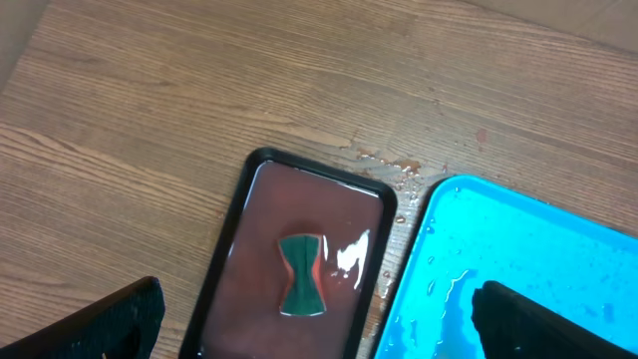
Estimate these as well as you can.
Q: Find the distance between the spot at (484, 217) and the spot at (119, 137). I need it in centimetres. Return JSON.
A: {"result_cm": 49.1}
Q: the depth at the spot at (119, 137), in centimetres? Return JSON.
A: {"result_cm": 42.5}
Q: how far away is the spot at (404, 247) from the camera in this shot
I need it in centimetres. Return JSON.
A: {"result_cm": 41.1}
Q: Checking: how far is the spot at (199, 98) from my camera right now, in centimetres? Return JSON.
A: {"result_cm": 43.7}
